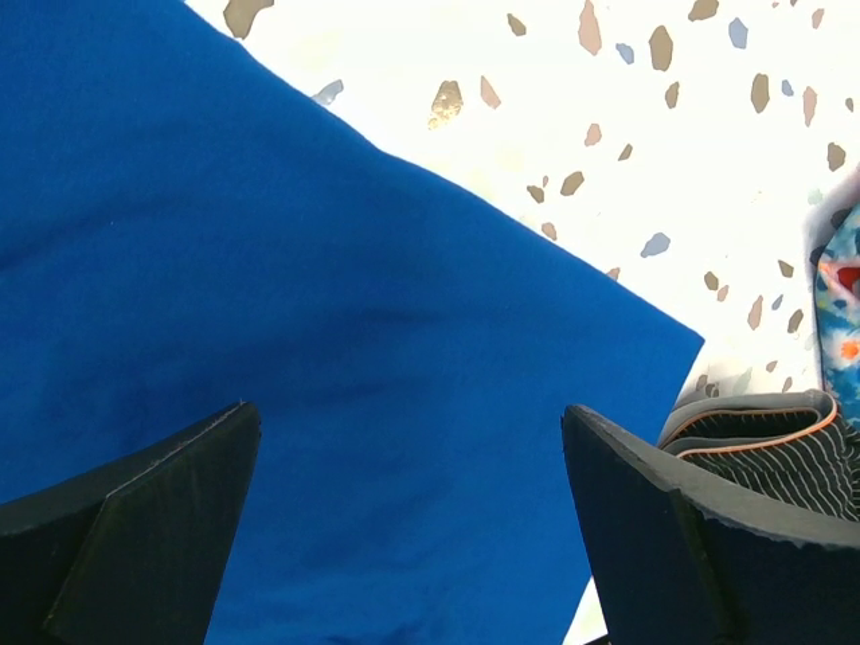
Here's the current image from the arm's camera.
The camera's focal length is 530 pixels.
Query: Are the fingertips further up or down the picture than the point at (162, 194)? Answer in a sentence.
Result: In the picture, the fingertips appear further down.
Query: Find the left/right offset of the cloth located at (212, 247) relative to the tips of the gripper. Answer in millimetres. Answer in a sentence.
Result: The side offset from the fingertips to the cloth located at (212, 247) works out to 64 mm to the left.
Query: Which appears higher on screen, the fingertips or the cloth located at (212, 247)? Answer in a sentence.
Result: In the frame, the cloth located at (212, 247) appears higher than the fingertips.
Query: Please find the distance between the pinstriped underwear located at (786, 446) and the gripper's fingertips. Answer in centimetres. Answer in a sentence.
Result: The gap from the gripper tips to the pinstriped underwear located at (786, 446) is around 22.4 cm.
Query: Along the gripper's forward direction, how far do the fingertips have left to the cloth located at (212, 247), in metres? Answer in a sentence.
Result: Along where the gripper points, the separation between its tips and the cloth located at (212, 247) is 0.050 m.
